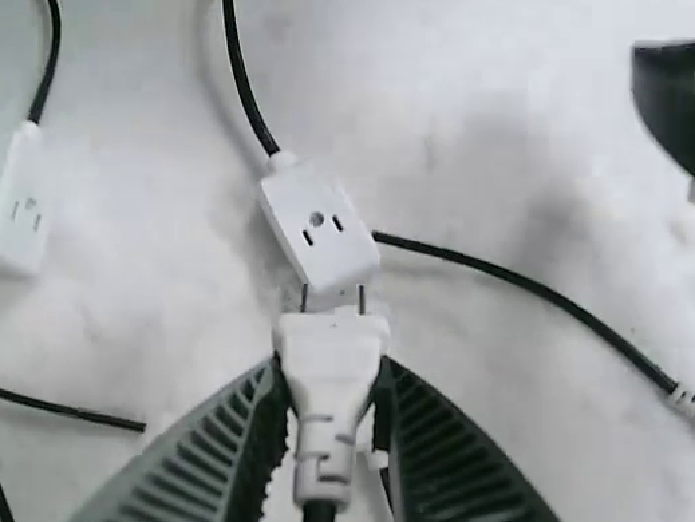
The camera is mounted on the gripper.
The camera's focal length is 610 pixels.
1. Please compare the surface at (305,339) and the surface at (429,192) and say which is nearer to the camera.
The surface at (305,339)
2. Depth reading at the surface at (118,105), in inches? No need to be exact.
9 inches
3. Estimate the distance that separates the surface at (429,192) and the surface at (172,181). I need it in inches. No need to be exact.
4 inches
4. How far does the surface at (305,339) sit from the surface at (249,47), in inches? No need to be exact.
6 inches
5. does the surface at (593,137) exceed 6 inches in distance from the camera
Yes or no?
Yes
